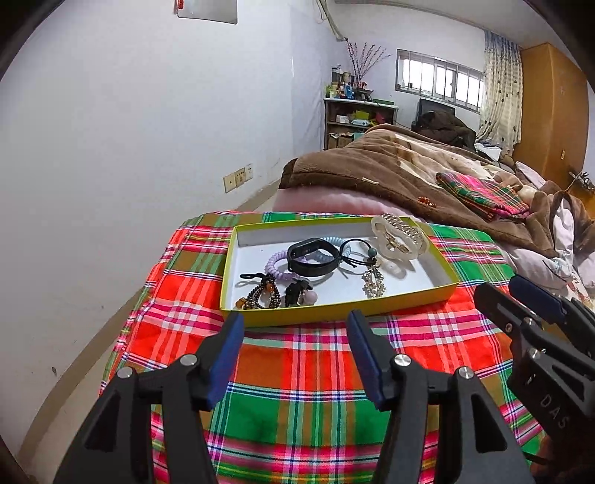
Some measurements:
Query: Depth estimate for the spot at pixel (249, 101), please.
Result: 106.3 centimetres
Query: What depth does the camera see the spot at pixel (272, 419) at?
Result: 15.7 centimetres
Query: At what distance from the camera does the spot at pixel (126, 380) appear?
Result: 5.7 centimetres
